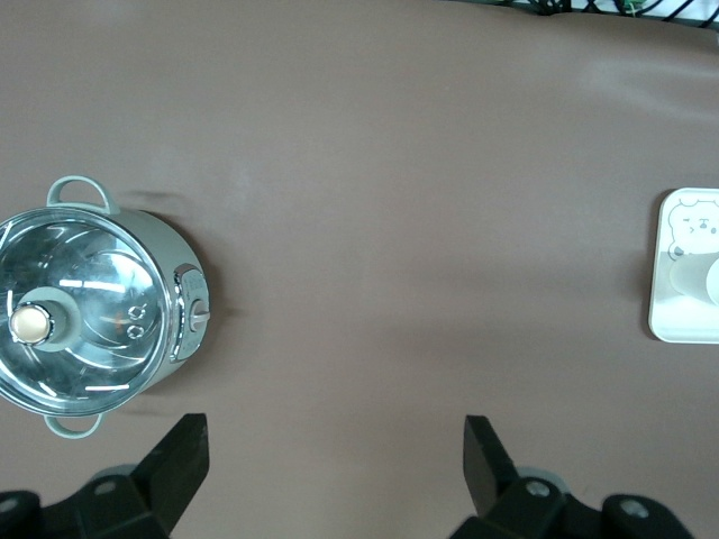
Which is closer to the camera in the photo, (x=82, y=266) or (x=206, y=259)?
(x=82, y=266)

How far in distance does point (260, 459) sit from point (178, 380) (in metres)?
0.170

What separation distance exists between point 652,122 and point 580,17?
0.581 ft

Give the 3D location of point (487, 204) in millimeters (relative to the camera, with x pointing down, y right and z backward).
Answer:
(-98, 175, -614)

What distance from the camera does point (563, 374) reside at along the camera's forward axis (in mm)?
639

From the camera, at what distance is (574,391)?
641 mm

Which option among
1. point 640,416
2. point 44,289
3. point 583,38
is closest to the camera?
point 44,289

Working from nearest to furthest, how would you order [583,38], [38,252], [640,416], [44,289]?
[44,289], [38,252], [583,38], [640,416]

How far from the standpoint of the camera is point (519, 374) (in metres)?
0.638

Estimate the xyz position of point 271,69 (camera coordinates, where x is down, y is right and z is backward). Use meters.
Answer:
(-0.282, -0.126, -0.595)

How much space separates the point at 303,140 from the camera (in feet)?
1.983

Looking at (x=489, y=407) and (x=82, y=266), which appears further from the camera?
(x=489, y=407)

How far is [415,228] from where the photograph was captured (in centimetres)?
61.7

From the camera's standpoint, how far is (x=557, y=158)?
60.9 cm

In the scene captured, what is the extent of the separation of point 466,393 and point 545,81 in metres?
0.456

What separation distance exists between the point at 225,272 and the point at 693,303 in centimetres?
67.5

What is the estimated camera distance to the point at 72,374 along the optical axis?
52.9 centimetres

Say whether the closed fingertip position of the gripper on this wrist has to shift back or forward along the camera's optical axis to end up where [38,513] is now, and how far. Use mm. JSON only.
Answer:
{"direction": "back", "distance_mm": 61}

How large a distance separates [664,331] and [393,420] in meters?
0.413

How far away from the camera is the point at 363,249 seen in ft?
2.032

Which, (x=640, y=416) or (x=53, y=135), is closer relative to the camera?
(x=53, y=135)

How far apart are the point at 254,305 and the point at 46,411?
0.889 ft

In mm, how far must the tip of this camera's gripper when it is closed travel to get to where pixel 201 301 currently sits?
436

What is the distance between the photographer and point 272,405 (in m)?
0.640

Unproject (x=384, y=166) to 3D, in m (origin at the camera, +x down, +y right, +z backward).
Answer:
(-0.150, 0.030, -0.609)

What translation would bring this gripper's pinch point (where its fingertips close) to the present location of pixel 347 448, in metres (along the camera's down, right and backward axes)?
(0.197, -0.013, -0.482)

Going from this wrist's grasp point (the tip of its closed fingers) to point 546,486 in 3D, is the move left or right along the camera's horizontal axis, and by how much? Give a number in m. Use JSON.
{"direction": "right", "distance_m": 0.054}
